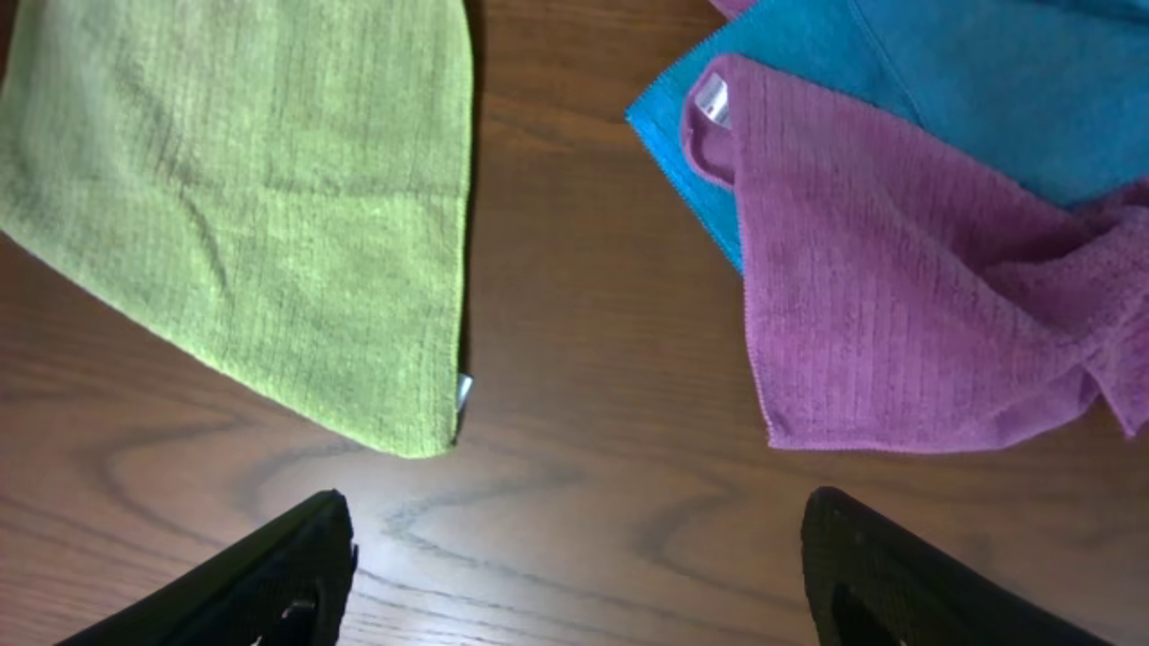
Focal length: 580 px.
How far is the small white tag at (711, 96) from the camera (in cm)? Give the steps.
Actual span ~ 2.4 cm
Edge pixels: (710, 76), (713, 121)
Span in the image = sqrt((713 - 710)**2 + (121 - 76)**2) = 45 px
Distance = focal length * actual span / span in the image = 580 * 2.4 / 45 = 30.9 cm
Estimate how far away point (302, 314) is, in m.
0.335
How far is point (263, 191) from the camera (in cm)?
34.3
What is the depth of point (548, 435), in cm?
32.4
